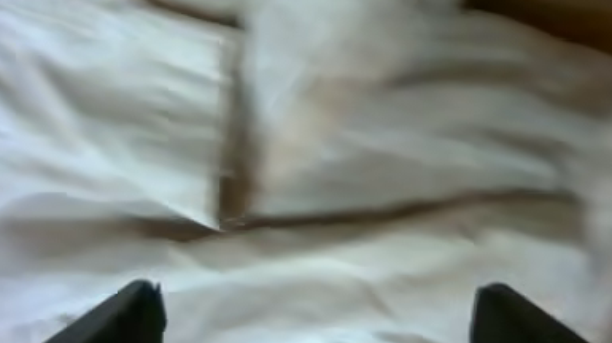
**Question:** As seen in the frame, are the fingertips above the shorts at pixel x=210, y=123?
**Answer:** no

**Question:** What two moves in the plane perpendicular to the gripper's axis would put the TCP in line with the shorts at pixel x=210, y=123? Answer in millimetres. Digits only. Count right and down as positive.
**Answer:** [-51, 32]

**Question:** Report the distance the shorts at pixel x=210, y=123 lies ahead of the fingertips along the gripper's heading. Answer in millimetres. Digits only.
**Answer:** 151

